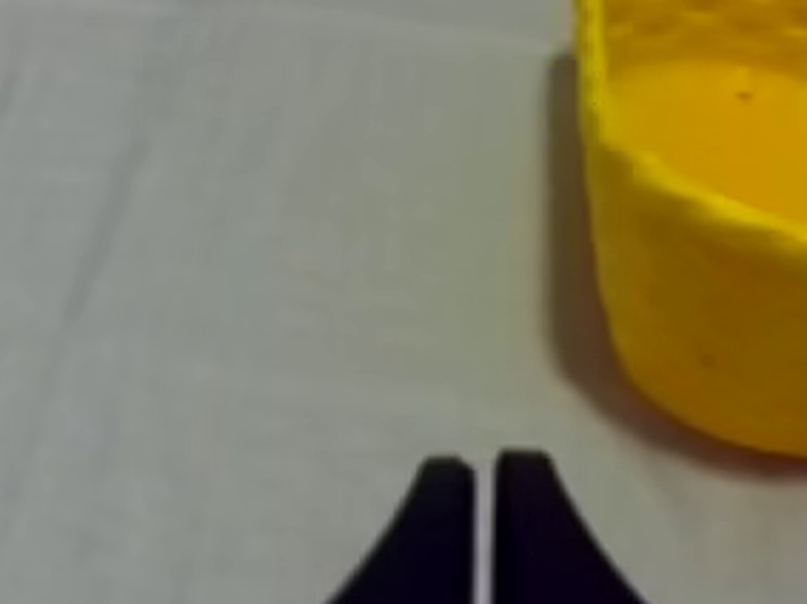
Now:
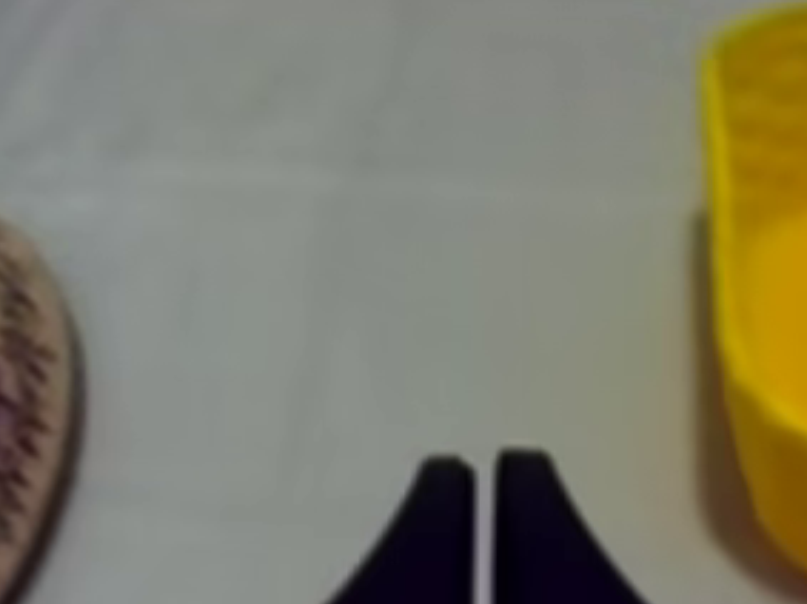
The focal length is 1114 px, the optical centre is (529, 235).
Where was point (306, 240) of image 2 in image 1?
[129, 58]
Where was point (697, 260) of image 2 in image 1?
[552, 99]
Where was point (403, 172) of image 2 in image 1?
[239, 0]
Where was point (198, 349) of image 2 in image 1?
[0, 159]
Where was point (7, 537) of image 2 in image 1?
out of view
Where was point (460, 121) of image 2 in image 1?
out of view
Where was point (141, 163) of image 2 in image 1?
out of view
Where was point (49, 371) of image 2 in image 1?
out of view
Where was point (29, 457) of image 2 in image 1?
out of view
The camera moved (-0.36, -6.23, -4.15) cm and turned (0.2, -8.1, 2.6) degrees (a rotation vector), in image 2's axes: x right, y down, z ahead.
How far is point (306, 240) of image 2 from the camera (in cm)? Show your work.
Match in image 1: (129, 58)
Lens distortion: too large to triangulate
Depth by eye ≈ 46.0 cm
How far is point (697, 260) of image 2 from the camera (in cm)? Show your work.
Match in image 1: (552, 99)
Lens distortion: small
Corrected for the turn = (552, 99) rotated by (-0.2, 8.1, -2.6) degrees = (705, 97)
Disparity in y = 97 − 260 = -163 px
Pixels from centre = 97 − 235 = -138 px
Depth = (focal length × move down − pixels from centre × move ahead) ÷ disparity = (1114 × (-6.23) − (-138) × (-4.15)) ÷ (-163) = (-6940.22 − 572.7) ÷ (-163) = -7512.92 ÷ (-163) = 46.1 cm
